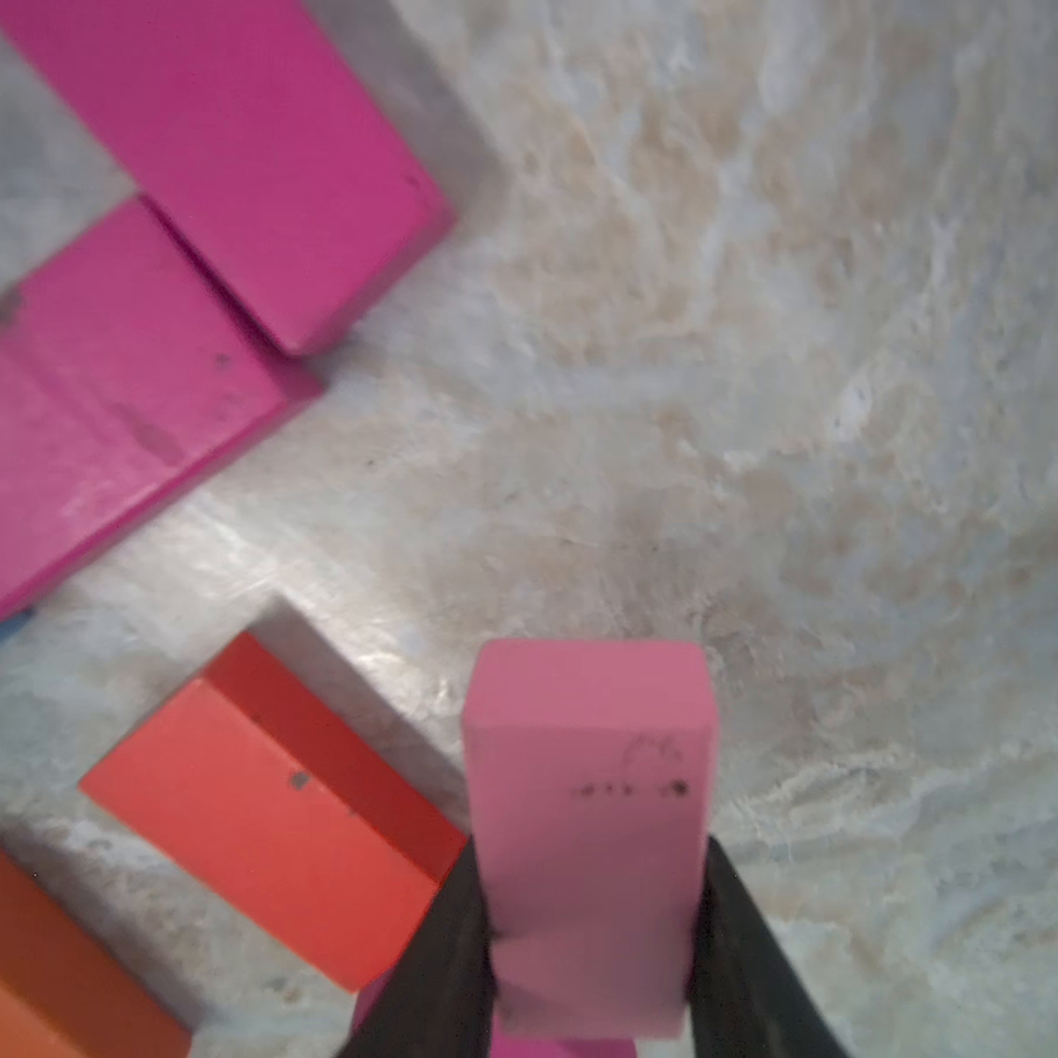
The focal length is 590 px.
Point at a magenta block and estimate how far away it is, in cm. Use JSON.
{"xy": [601, 736], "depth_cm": 6.6}
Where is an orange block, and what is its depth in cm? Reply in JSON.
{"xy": [243, 780], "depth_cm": 9.5}
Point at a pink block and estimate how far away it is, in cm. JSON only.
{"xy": [108, 383], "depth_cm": 7.8}
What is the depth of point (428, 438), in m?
0.098
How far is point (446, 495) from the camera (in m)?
0.101
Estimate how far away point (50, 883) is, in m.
0.114
